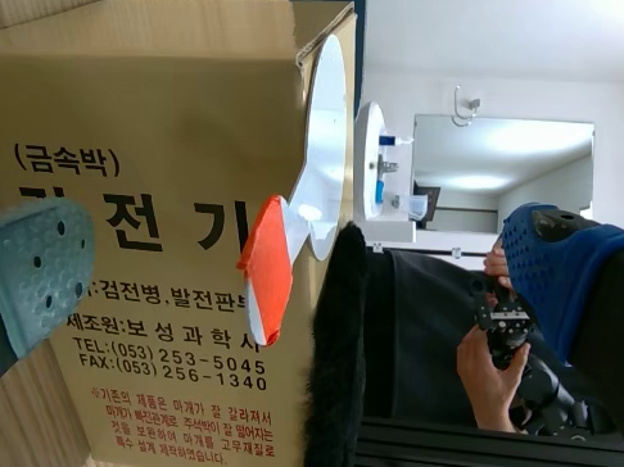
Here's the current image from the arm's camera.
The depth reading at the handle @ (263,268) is 9.3 cm.
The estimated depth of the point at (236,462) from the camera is 20.6 cm.
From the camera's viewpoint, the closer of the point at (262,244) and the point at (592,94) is the point at (262,244).
